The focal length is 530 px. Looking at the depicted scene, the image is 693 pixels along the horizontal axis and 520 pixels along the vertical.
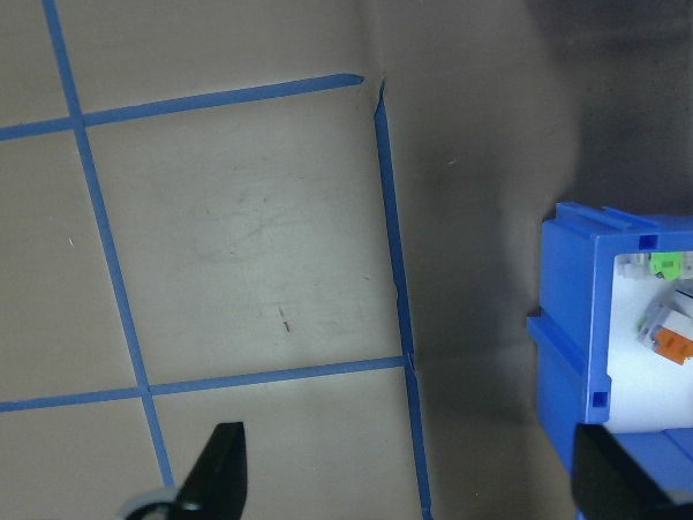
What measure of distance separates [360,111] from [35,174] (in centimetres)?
27.3

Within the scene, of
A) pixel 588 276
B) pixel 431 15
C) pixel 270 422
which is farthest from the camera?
pixel 270 422

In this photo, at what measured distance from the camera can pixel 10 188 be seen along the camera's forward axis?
0.45 m

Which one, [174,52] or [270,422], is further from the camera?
[270,422]

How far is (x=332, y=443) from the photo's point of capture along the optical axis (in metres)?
0.49

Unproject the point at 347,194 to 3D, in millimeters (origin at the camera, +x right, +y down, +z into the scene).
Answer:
(1, -54, 434)

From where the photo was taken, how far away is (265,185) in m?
0.44

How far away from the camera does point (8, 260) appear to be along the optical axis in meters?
0.46

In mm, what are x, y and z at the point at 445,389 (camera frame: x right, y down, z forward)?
(88, 114, 470)

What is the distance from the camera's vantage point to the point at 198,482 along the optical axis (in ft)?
0.37

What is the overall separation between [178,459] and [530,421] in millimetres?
327

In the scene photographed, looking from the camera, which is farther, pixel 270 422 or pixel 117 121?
pixel 270 422

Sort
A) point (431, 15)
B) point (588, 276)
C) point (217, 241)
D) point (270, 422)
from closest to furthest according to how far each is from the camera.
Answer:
point (588, 276), point (431, 15), point (217, 241), point (270, 422)

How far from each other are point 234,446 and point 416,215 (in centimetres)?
32.7

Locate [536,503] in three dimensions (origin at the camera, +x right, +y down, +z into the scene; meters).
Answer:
(0.177, 0.227, 0.492)

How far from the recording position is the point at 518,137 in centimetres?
41.6

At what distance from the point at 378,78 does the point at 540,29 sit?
125mm

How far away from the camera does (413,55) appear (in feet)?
1.33

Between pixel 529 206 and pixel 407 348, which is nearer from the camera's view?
pixel 529 206

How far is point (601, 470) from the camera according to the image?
0.12m

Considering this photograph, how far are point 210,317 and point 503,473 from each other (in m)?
0.30

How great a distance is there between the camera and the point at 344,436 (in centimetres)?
48.6

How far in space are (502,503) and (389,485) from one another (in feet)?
0.35
